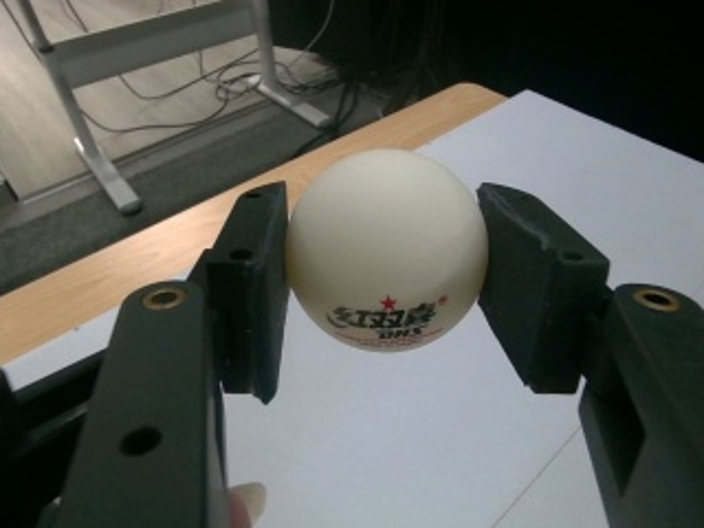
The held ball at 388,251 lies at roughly 95 millimeters from the camera.
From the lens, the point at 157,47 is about 1592 millimeters away.
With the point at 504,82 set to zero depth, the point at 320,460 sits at -1210 millimeters.
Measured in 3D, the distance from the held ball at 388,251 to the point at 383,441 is 234 millimeters.
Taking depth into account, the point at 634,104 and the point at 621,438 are 1331 millimeters apart.
